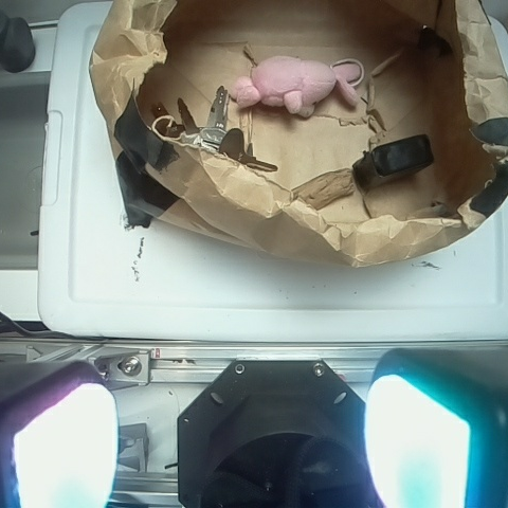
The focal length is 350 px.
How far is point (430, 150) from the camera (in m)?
0.245
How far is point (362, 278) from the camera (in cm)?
27.7
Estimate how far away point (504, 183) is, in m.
0.170
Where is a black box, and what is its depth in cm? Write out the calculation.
Position in the image: (395, 161)
Edges: (354, 175), (430, 147)
Apparent span = √((430 − 354)² + (175 − 147)²) = 81 px
Physical span ≈ 5.6 cm
Depth = focal length × physical span ÷ apparent span = 350 × 5.6 ÷ 81 = 24.2 cm
